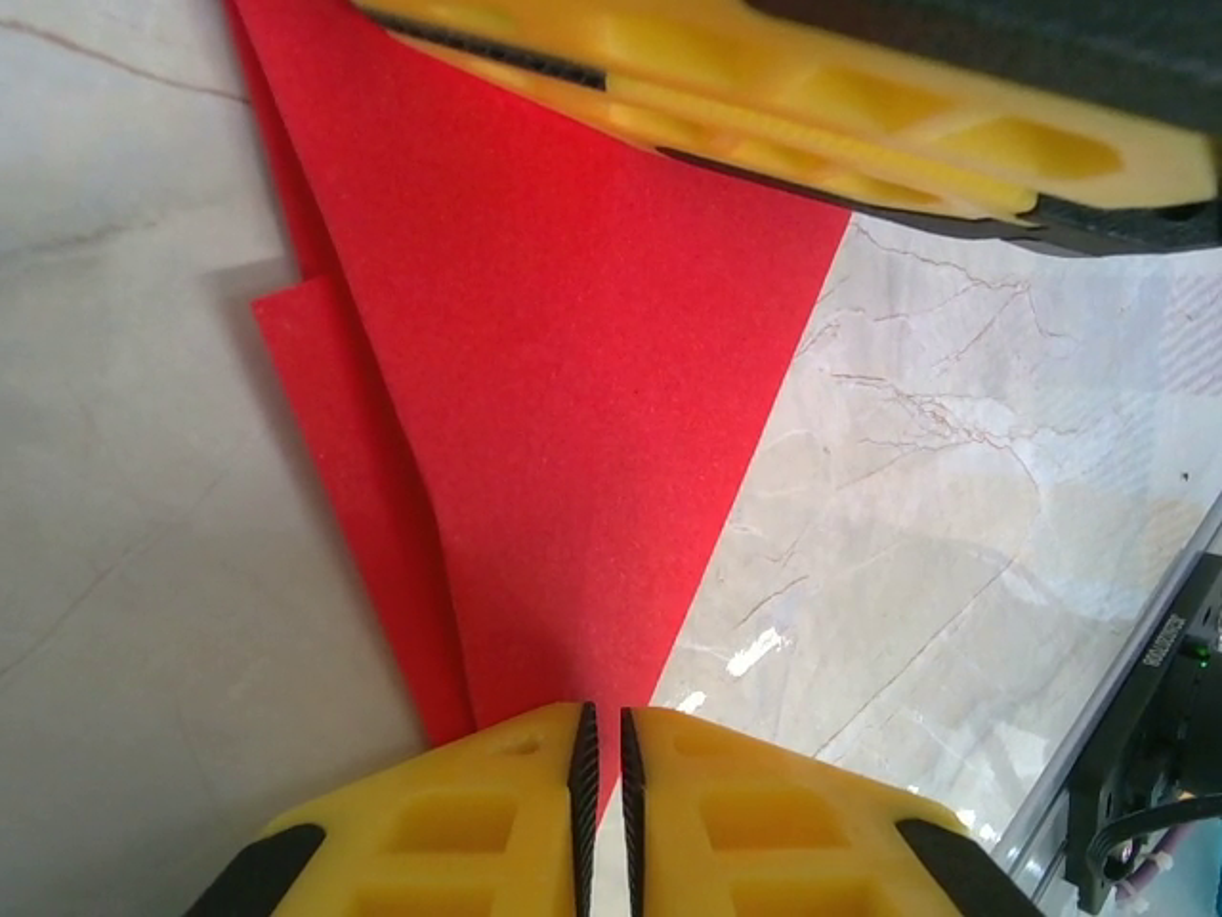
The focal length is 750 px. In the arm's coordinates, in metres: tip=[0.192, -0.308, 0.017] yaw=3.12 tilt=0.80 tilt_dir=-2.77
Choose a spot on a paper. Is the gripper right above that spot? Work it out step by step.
Paper: pixel (573, 383)
Spot straight below the gripper: (588, 734)
Error right in the image ≈ -0.002 m
Error up in the image ≈ 0.045 m
Image right, in the arm's axes = (cos(yaw), sin(yaw)) = (cos(3.12), sin(3.12)) = (-1.000, 0.022)
Image up, in the arm's axes = (-sin(yaw), cos(yaw)) = (-0.022, -1.000)
Move = error right * image right + error up * image up = -0.002 * (-1.000, 0.022) + 0.045 * (-0.022, -1.000) = (0.001, -0.045) m
New position = tip + move = (0.192, -0.308) + (0.001, -0.045) = (0.193, -0.353) m
Length of the move = sqrt(0.001^2 + (-0.045)^2) = 0.045 m
Lined up (within 0.02 m)? 0.045 >= 0.02, so no
